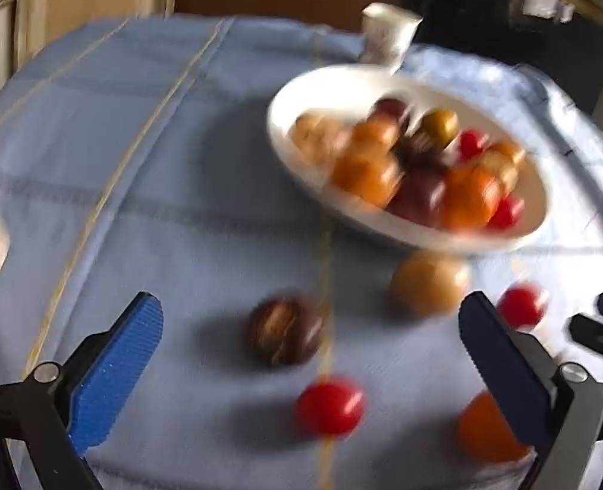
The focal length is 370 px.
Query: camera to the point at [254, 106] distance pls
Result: Roughly 33.9 cm.
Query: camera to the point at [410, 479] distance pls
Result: Roughly 15.0 cm.
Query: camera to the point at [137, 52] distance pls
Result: Roughly 39.2 cm.
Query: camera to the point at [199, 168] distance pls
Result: Roughly 26.8 cm.
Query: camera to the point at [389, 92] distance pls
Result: Roughly 36.6 cm.
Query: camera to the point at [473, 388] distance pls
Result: Roughly 18.6 cm.
